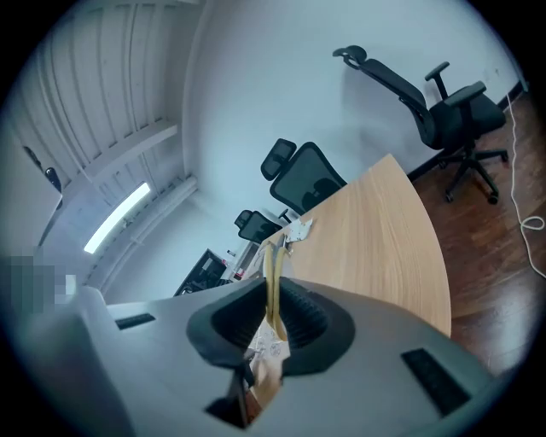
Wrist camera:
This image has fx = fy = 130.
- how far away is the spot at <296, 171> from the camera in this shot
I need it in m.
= 1.008
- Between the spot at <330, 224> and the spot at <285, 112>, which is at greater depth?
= spot at <285, 112>
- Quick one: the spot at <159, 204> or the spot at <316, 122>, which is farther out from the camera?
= spot at <159, 204>
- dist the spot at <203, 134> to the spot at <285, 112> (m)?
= 1.283
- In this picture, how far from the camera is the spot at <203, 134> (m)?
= 1.577
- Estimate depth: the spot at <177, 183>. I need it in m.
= 2.456
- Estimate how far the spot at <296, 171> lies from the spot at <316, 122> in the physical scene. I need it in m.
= 0.562
